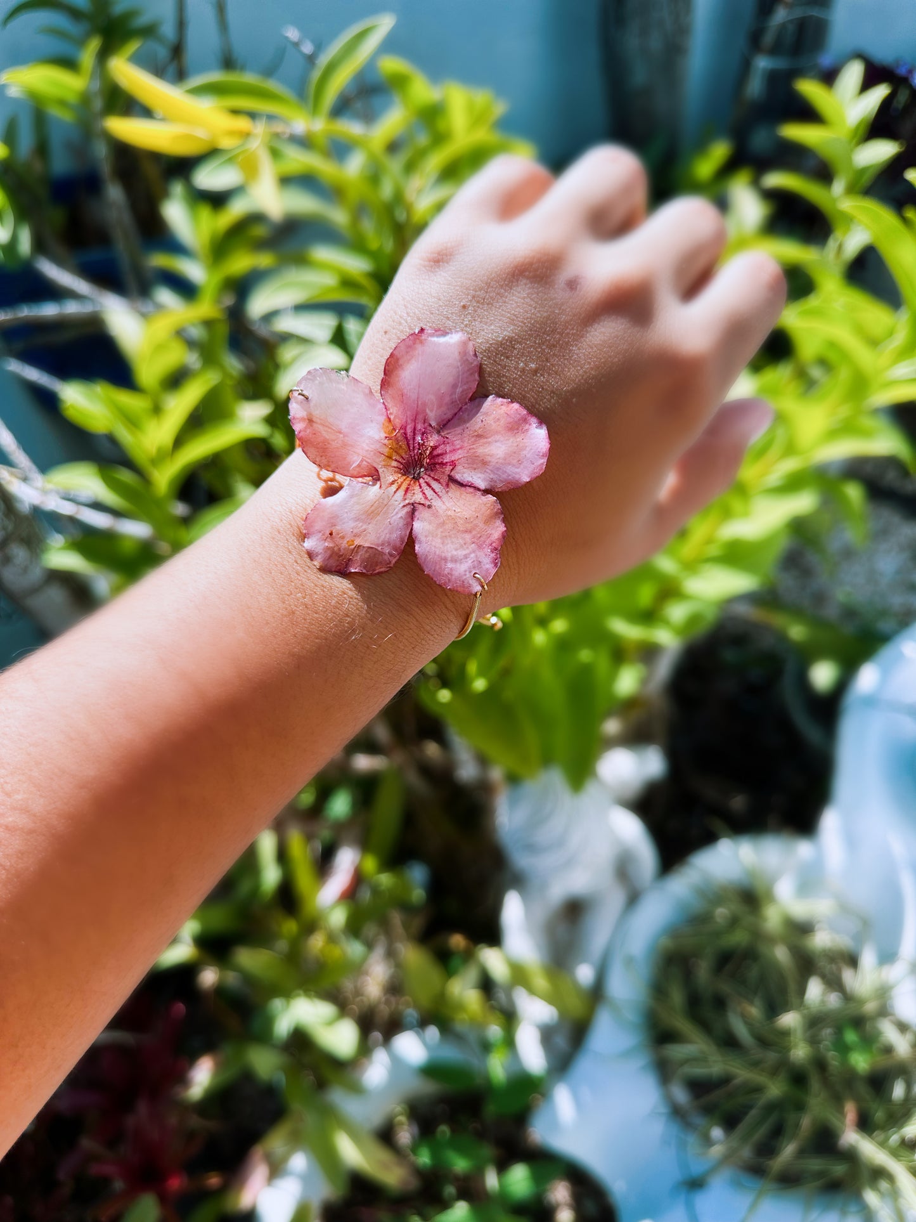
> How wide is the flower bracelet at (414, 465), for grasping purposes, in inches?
2.2 in
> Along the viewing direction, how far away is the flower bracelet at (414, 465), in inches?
11.5 in
